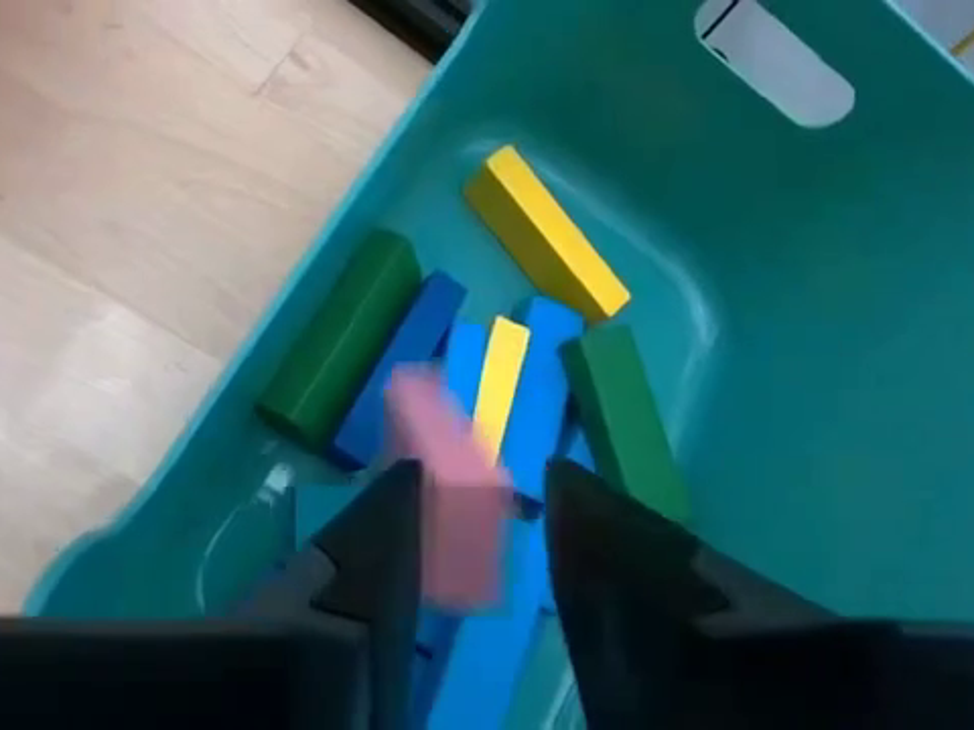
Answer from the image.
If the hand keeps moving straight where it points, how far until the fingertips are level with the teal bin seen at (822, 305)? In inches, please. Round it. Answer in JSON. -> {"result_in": 6}
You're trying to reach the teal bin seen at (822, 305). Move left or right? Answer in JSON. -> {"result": "right"}
